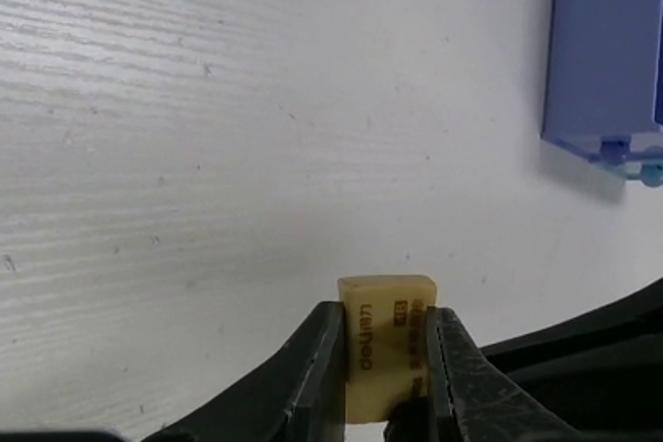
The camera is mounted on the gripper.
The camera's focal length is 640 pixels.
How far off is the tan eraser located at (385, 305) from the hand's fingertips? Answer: 7 millimetres
